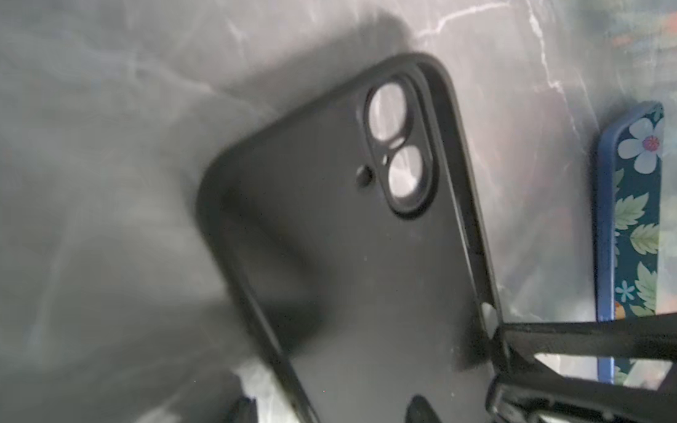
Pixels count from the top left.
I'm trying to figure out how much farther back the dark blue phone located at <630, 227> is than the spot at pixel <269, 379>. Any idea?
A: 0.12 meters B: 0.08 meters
A

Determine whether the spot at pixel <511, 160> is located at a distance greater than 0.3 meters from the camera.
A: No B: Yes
A

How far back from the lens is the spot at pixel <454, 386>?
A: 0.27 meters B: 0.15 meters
B

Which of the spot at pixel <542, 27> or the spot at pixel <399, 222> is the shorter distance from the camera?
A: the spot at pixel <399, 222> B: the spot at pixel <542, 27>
A

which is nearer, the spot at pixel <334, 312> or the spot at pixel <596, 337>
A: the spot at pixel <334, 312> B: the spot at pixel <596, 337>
A

